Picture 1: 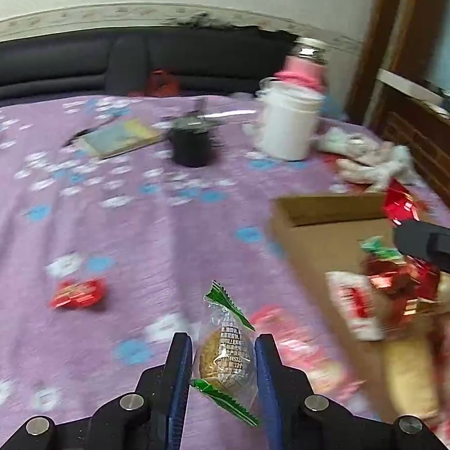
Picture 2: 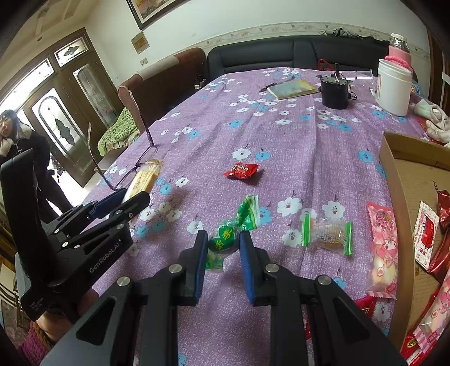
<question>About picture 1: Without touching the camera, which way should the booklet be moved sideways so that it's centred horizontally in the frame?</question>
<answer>right</answer>
